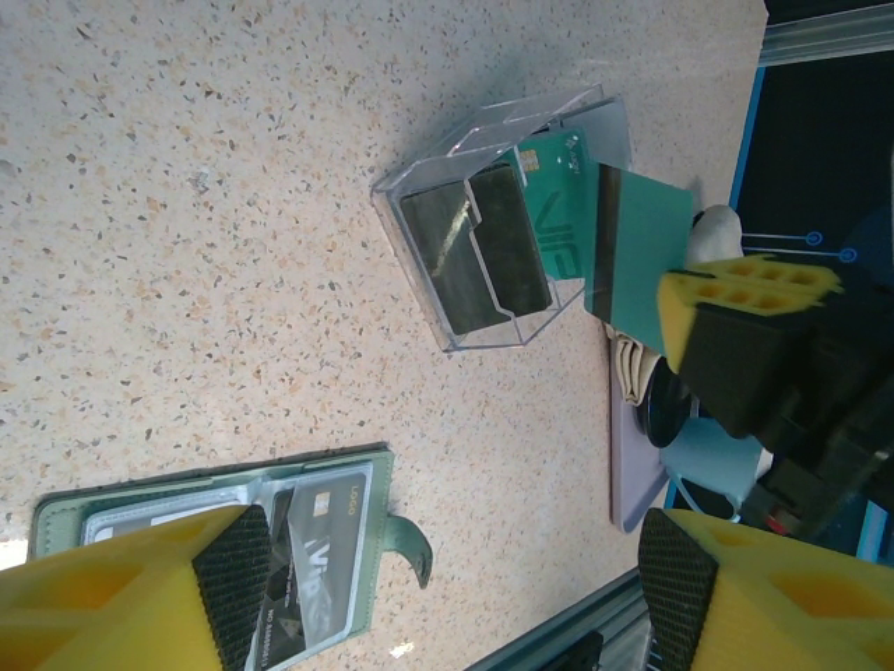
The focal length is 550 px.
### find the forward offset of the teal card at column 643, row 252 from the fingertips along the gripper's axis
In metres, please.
0.167 metres

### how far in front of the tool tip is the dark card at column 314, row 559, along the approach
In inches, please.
4.4 inches

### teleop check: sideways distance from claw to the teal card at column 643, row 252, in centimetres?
8.3 centimetres right

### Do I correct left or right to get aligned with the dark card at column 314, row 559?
left

